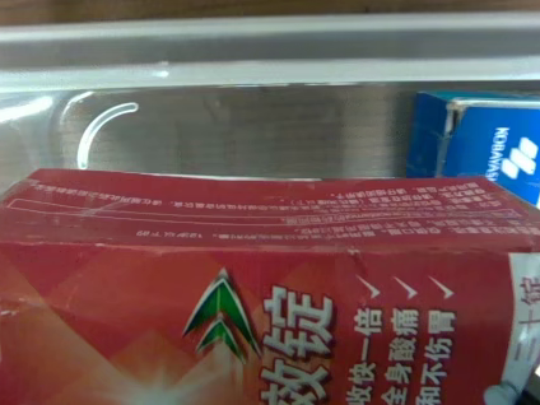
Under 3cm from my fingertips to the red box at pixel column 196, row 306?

no

